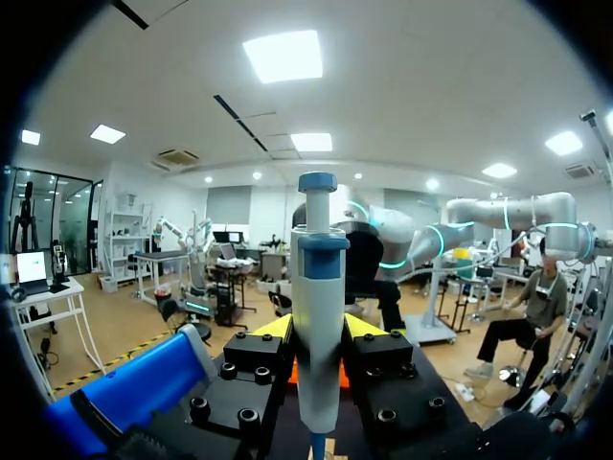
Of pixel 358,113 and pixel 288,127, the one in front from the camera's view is pixel 358,113.
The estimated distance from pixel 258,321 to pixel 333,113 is 2.8 m.
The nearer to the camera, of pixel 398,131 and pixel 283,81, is pixel 283,81.
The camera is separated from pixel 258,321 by 2.5 m.
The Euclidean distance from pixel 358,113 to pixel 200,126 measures 2.1 m.
